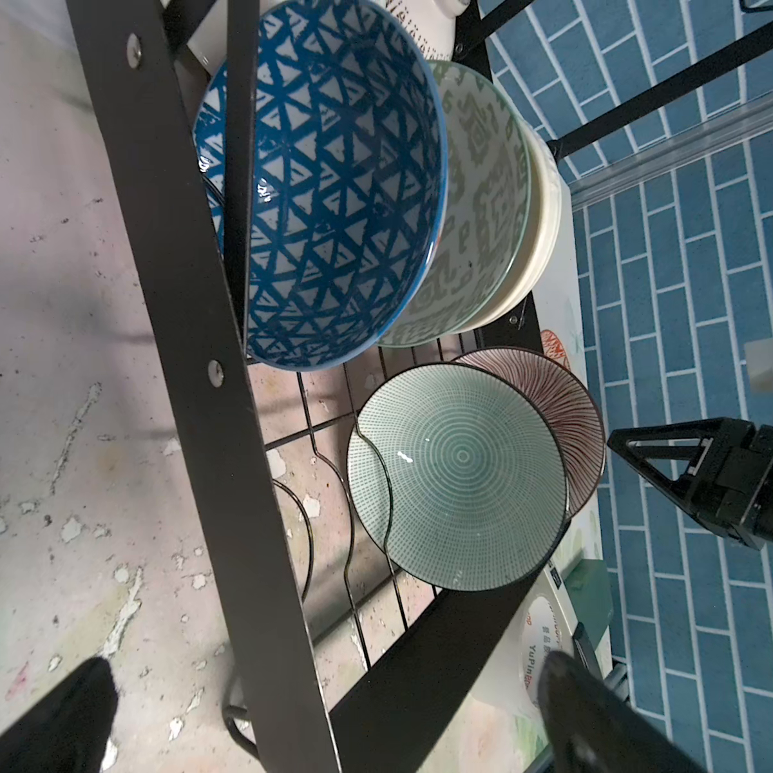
Looking at the image, how far left or right of the fingertips is the dish rack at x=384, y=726 in cm? Digits only. Positive means left.
-2.9
In which lateral direction, left or right, does the blue lattice bowl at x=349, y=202 sit relative to the gripper?
right
Quick one: in the hand's frame, is the blue lattice bowl up or down from the tool line, and how far in cm? Digits only. Positive means down.
-8.3
Along the gripper's forward direction, how far do the fingertips have left to the dish rack in cm? Digits only.
5.2
